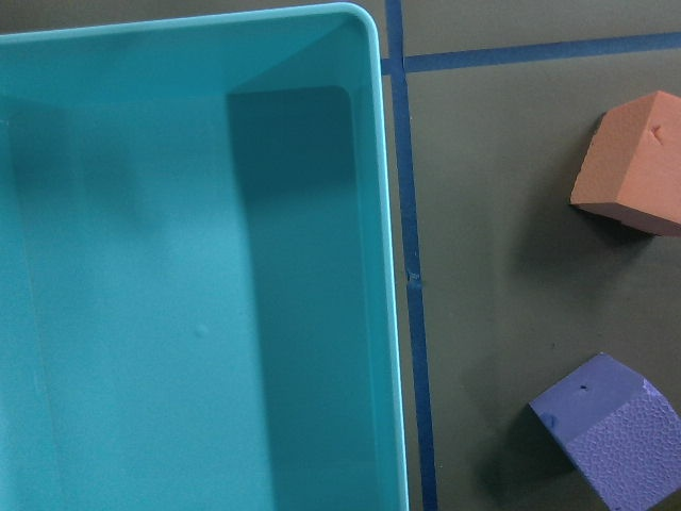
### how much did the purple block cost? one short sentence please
i can't tell what it cost from a photo.

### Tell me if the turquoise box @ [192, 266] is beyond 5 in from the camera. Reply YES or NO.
YES

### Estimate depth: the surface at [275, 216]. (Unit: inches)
12.3 in

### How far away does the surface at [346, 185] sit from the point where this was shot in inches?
12.2 in

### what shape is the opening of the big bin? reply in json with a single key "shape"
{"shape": "rectangle with rounded corners"}

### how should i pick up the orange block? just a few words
grip it by two opposite sides

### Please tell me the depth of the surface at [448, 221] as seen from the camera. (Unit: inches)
12.3 in

